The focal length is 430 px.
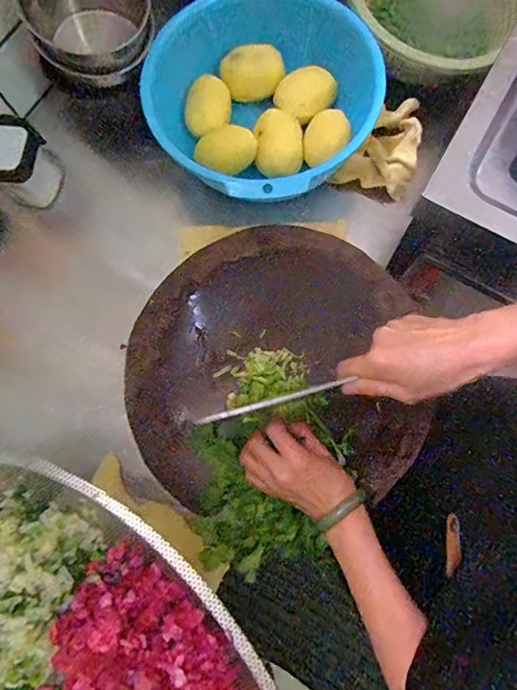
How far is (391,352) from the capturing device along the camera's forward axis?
35.9cm

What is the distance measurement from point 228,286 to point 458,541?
38.3cm

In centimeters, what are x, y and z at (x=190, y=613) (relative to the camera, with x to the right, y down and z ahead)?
(-6.0, 23.9, 39.3)

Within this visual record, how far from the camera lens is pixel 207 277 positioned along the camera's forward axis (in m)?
0.57

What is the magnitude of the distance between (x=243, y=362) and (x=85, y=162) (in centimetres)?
52.0

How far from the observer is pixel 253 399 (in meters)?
0.52

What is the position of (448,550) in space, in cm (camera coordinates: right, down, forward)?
(17.2, 18.5, 38.6)

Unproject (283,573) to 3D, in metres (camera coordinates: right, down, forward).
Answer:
(0.028, 0.248, 0.473)

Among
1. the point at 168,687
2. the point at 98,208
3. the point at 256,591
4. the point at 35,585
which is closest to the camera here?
the point at 168,687

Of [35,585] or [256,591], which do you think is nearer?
[35,585]

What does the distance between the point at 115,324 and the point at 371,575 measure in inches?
26.09

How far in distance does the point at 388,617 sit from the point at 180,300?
411 millimetres

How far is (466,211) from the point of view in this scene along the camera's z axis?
1.586 ft

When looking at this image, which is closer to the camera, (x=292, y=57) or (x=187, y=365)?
(x=187, y=365)

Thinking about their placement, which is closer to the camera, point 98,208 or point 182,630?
point 182,630

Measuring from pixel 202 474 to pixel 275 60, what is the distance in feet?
1.94

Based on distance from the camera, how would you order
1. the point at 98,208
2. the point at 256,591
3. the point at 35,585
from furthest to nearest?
1. the point at 98,208
2. the point at 256,591
3. the point at 35,585

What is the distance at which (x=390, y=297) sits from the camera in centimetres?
55.8

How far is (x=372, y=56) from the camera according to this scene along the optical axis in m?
0.56

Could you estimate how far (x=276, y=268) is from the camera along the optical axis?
572 millimetres

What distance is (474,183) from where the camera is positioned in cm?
49.2

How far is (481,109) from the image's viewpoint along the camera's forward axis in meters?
0.51

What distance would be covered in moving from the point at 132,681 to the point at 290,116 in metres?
0.68
